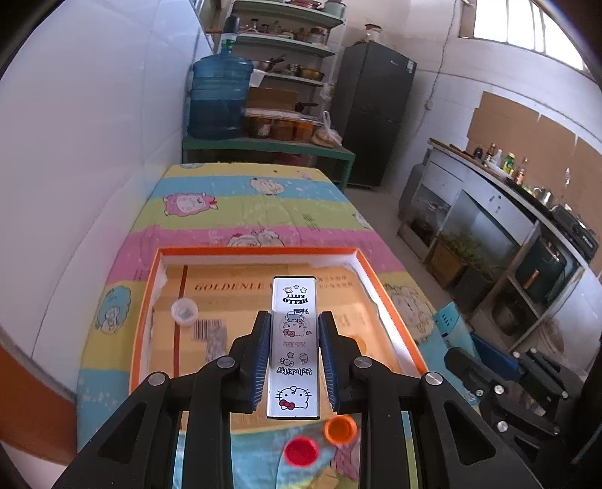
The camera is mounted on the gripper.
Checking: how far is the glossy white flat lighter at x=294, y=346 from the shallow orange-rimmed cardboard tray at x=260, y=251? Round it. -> ~23 cm.
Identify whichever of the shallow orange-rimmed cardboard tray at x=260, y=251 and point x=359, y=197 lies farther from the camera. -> Point x=359, y=197.
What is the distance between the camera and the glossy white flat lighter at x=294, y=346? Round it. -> ~11 cm.
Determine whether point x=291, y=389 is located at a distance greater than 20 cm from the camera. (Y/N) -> N.
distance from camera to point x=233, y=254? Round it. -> ~31 cm.
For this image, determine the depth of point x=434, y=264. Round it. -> ~129 cm.
